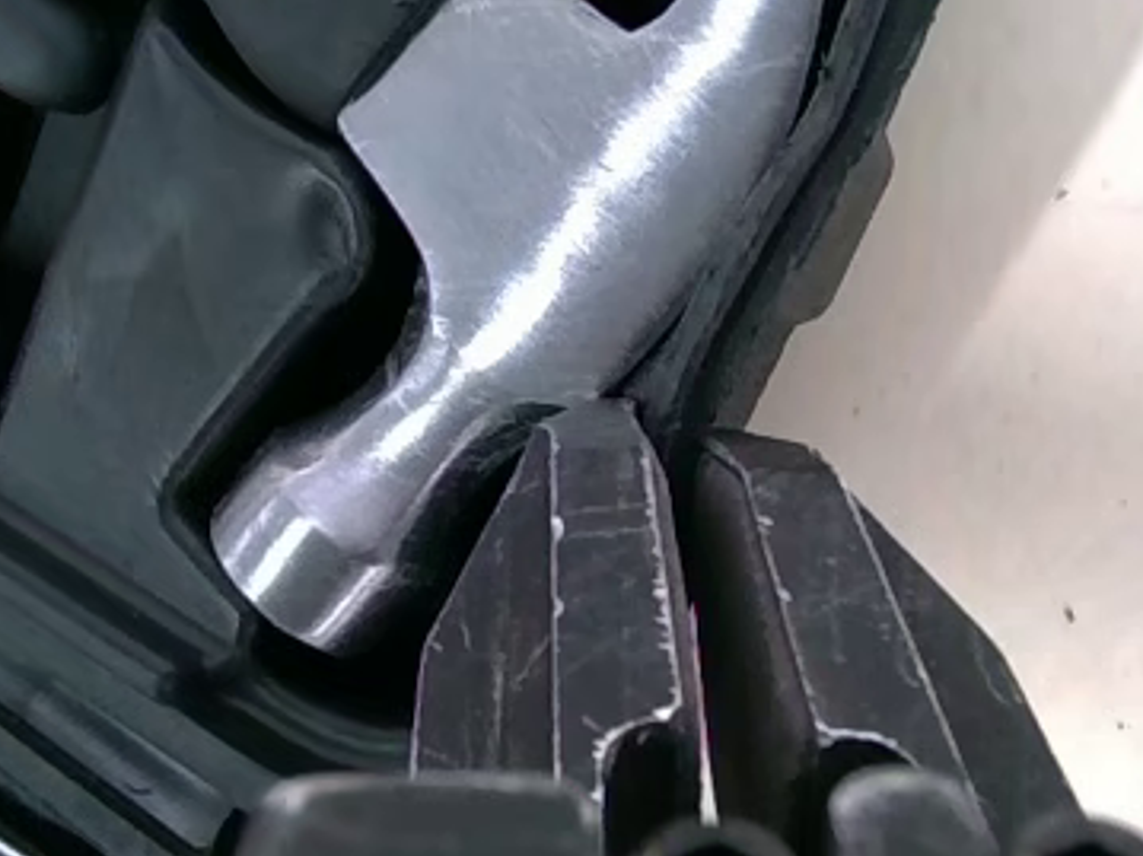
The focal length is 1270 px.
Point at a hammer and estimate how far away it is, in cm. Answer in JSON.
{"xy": [568, 160], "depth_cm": 10.1}
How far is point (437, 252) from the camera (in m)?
0.10
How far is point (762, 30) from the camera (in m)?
0.10
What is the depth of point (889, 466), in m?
0.13
